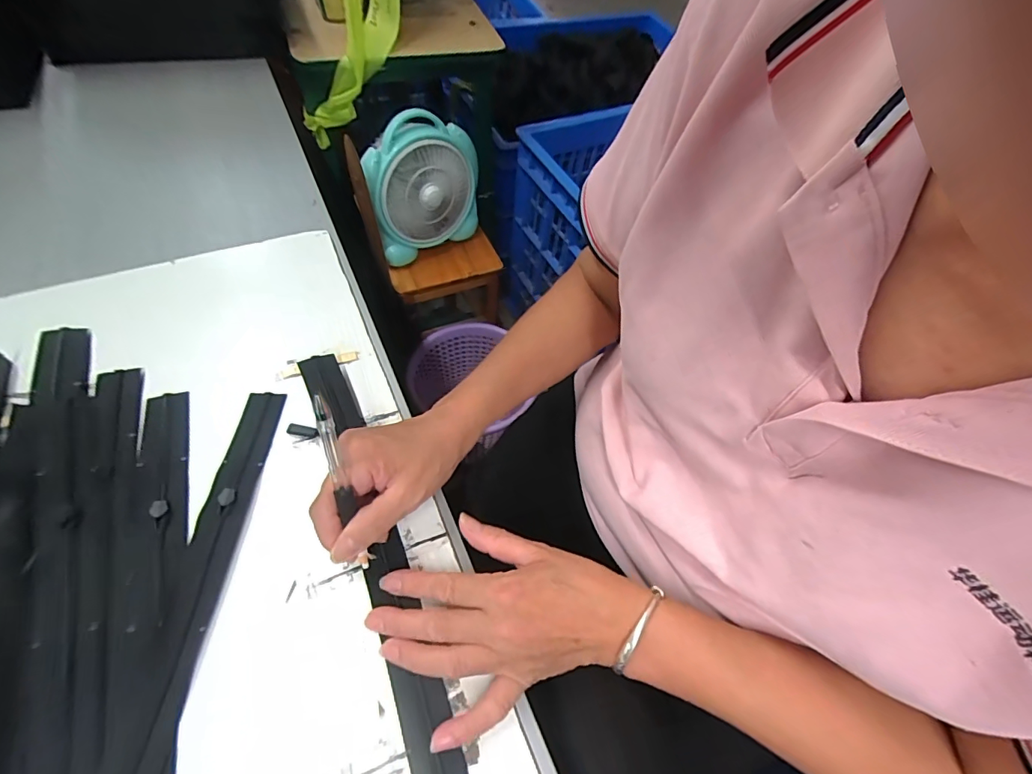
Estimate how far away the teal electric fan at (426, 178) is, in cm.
85.4
